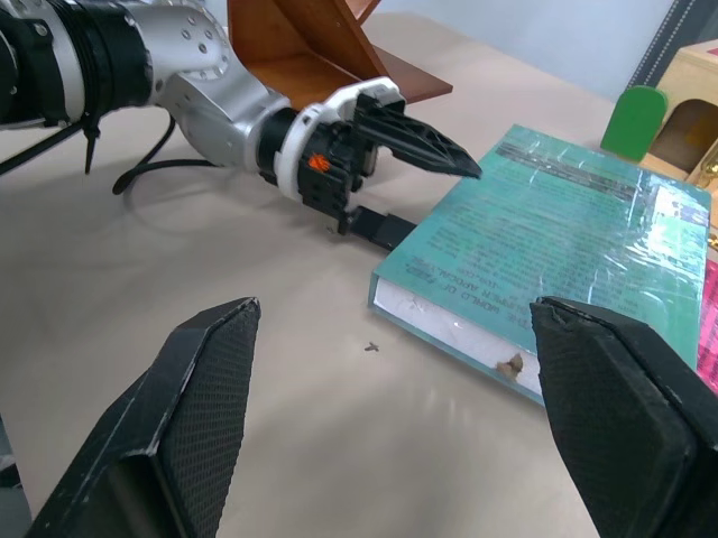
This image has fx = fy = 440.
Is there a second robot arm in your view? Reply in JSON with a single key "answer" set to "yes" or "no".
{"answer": "yes"}
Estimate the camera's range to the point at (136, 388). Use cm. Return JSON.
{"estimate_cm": 6.6}
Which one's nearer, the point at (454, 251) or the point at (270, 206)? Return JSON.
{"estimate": "point at (454, 251)"}
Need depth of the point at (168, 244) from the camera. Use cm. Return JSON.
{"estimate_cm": 30.8}
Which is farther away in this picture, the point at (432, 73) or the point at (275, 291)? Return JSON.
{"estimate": "point at (432, 73)"}
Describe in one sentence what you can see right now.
A teal book lies on a beige table in front of my black gripper fingers, with another robot arm reaching in from the left and wooden objects in the background.
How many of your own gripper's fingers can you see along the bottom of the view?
I can see two of my gripper's fingers.
